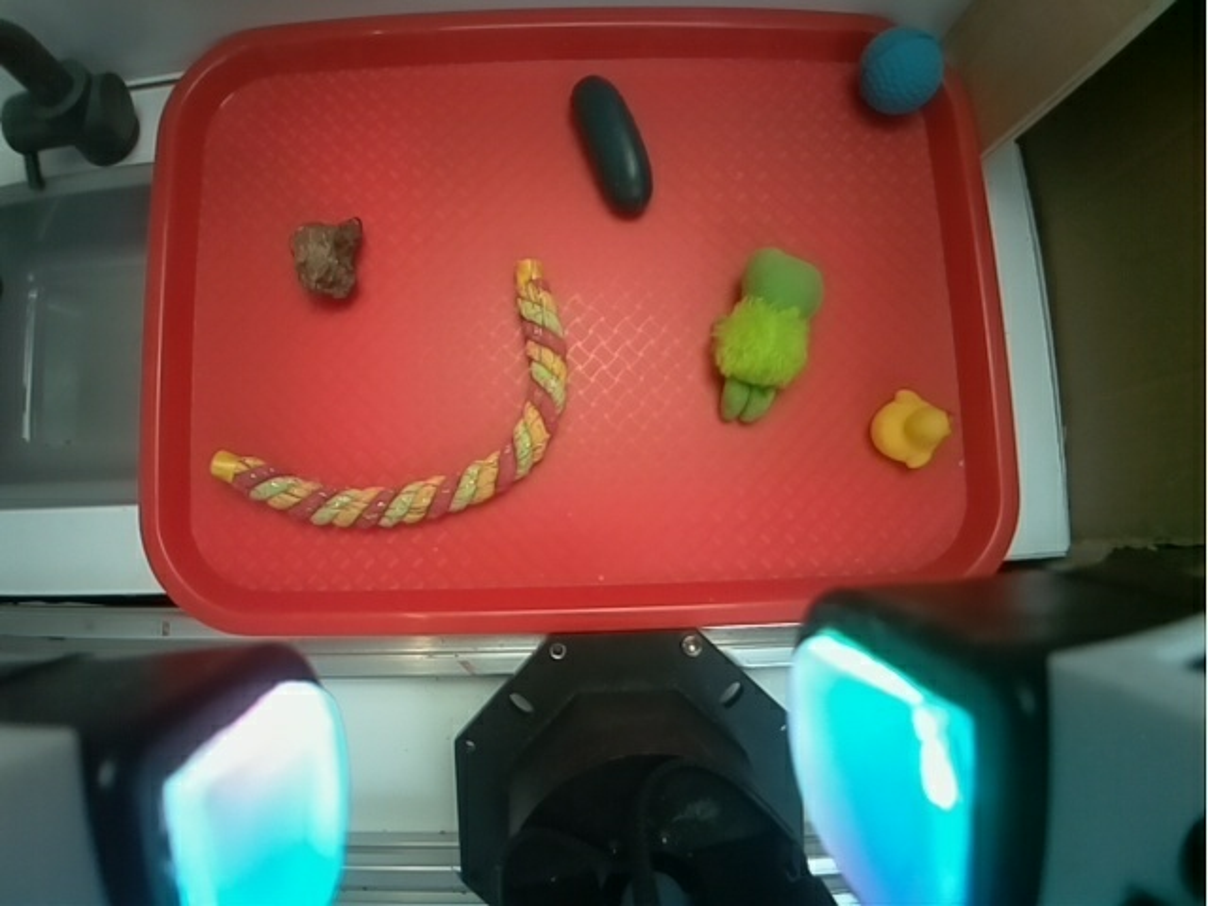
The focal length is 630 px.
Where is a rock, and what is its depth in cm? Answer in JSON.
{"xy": [327, 257], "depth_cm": 27.7}
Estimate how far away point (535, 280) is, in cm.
29.0
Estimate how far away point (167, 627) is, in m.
0.28
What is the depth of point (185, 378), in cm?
28.8
